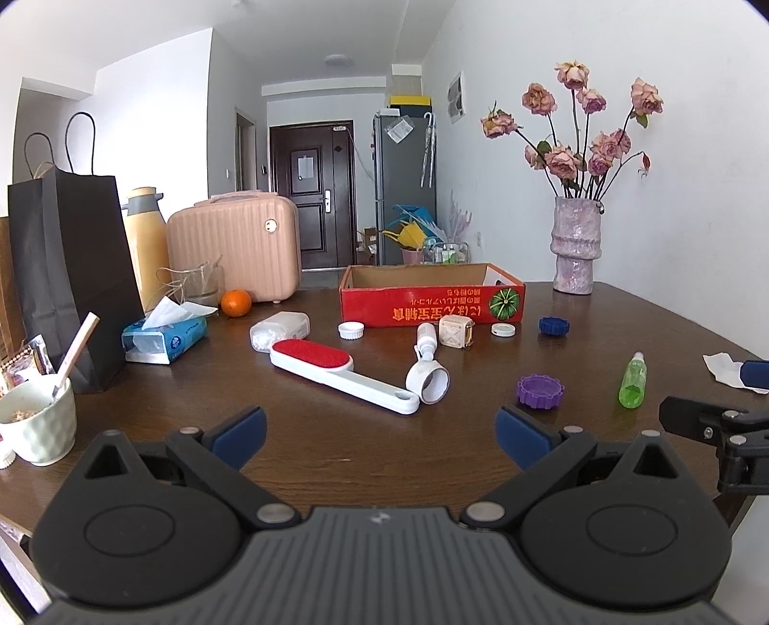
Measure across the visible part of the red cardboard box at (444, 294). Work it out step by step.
Actual size ~ 32.2 cm
Opposite edges: (340, 297), (524, 293)
Size in the image = sqrt((524 - 340)**2 + (297 - 293)**2) = 184 px
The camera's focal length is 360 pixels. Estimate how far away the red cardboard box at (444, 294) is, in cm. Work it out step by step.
Depth = focal length * actual size / size in the image = 360 * 32.2 / 184 = 63.0 cm
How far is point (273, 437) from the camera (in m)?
0.333
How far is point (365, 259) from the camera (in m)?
4.573
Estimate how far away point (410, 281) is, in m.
0.820
